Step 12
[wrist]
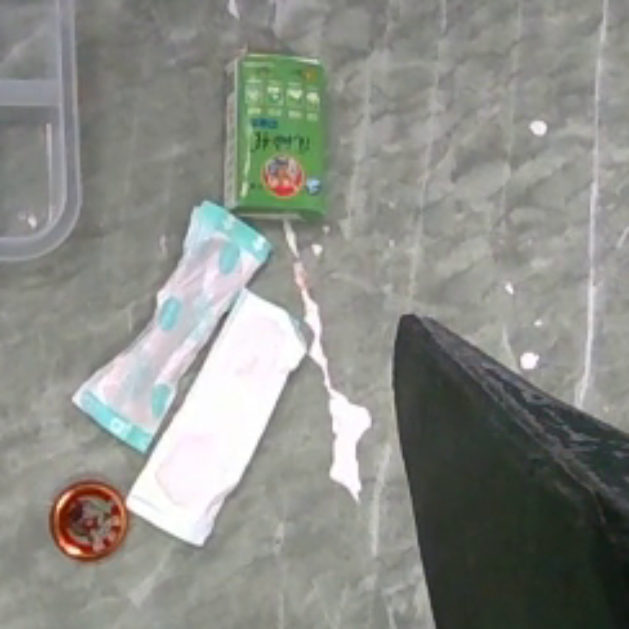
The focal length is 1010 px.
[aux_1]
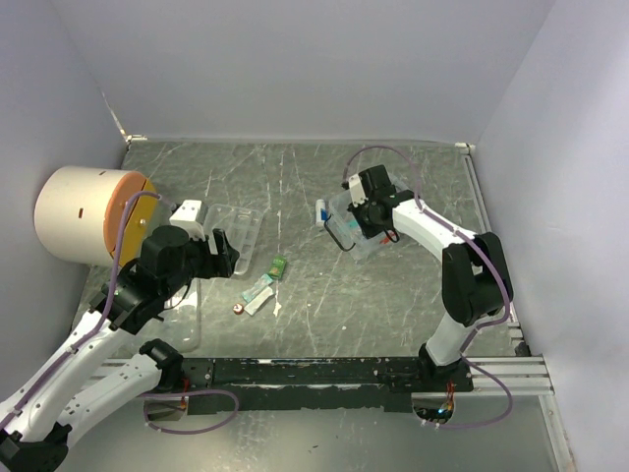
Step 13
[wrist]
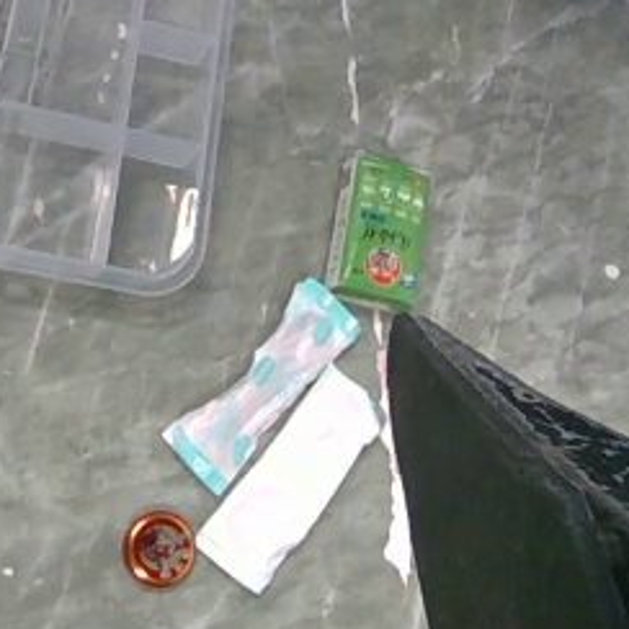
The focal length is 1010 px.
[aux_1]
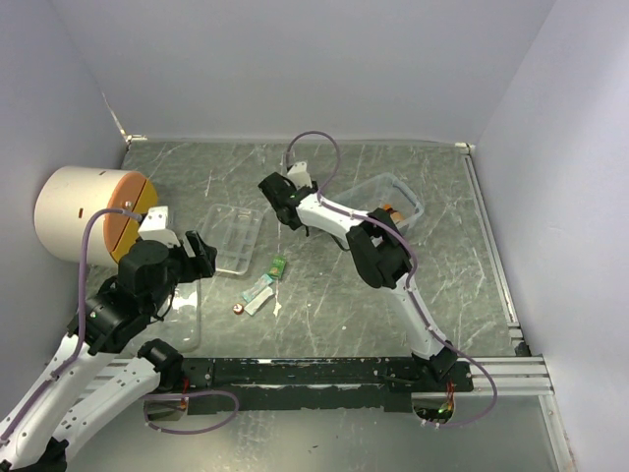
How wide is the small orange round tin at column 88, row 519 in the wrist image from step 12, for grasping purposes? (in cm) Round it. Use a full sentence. In reality, the small orange round tin at column 88, row 519 in the wrist image from step 12 is 3 centimeters wide.
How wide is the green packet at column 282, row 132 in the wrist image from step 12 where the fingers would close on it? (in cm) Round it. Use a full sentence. The true width of the green packet at column 282, row 132 in the wrist image from step 12 is 4 centimeters.
